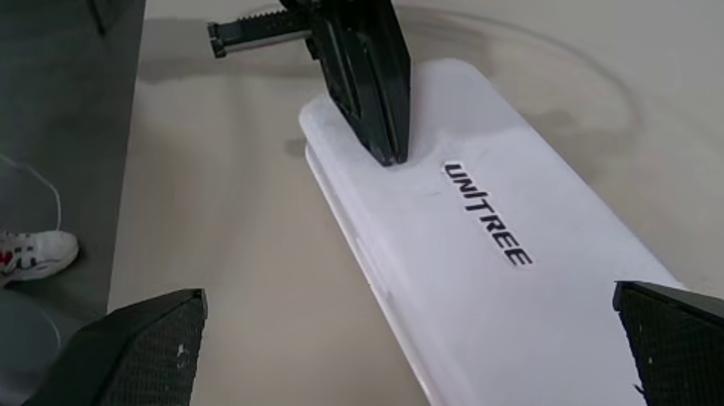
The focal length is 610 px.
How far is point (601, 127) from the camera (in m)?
0.28
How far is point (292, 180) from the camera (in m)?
0.27
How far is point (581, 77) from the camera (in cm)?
30.4
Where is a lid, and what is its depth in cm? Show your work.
Position in the image: (492, 257)
Edges: (398, 336), (621, 222)
Size in pixels = √((621 − 398)² + (336 − 222)²) = 250 px
True size ≈ 9.1 cm
Distance from the camera = focal length × true size ÷ size in pixels = 610 × 9.1 ÷ 250 = 22.2 cm
